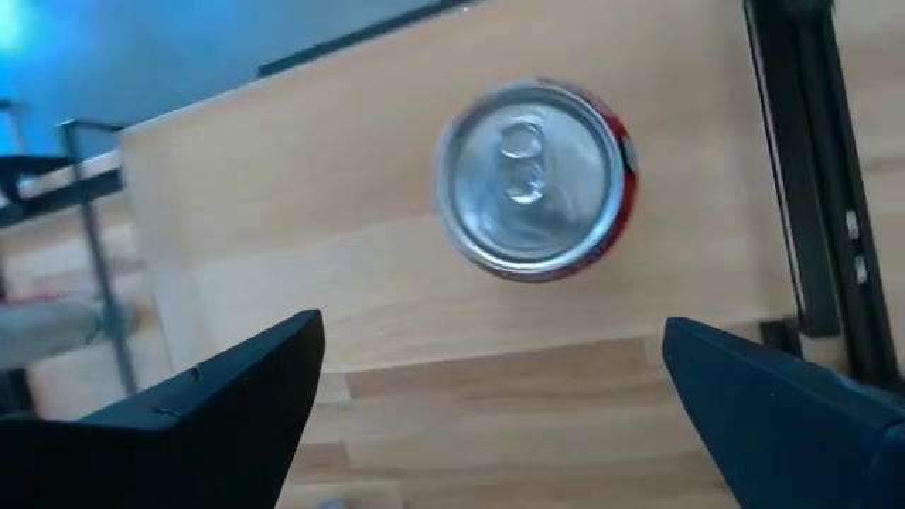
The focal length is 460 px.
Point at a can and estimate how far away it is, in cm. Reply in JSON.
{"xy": [535, 178], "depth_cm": 13.0}
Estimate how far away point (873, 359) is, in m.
0.32
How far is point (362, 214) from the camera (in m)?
0.28
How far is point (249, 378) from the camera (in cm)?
7.4
